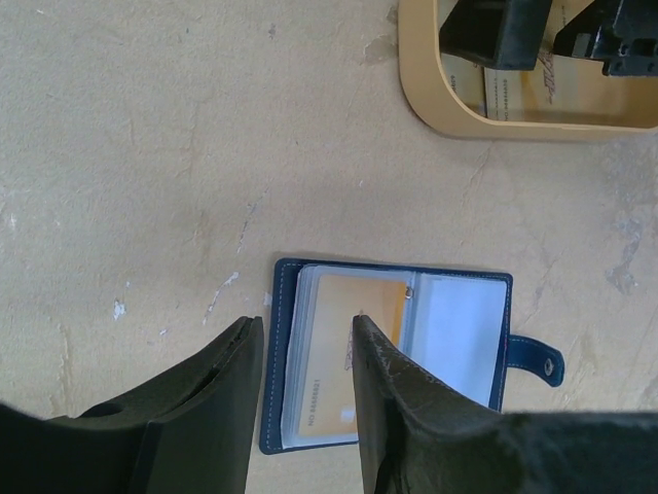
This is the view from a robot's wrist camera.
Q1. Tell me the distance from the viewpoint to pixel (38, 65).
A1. 189 millimetres, roughly.

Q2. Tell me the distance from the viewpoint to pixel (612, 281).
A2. 326 millimetres, roughly.

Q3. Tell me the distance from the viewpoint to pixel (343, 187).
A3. 243 millimetres, roughly.

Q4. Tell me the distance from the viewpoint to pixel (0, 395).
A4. 189 millimetres, roughly.

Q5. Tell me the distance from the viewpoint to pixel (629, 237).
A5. 331 millimetres, roughly.

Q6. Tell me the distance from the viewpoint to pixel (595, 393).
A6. 326 millimetres, roughly.

